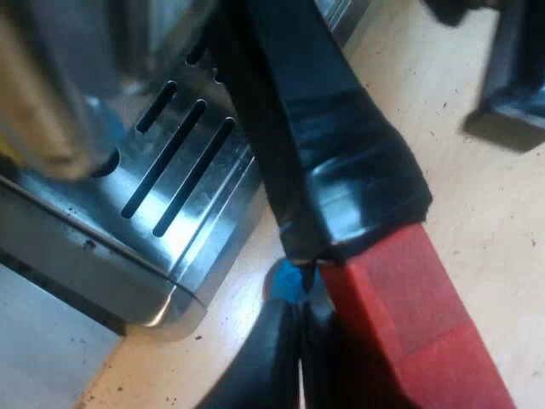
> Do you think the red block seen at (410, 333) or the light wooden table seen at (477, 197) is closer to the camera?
the red block
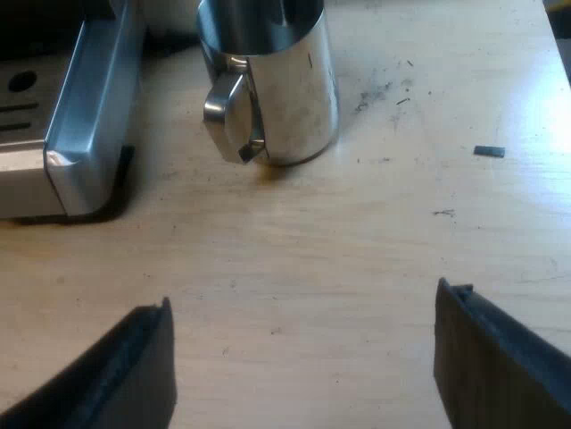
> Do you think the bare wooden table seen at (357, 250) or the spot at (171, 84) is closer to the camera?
the bare wooden table seen at (357, 250)
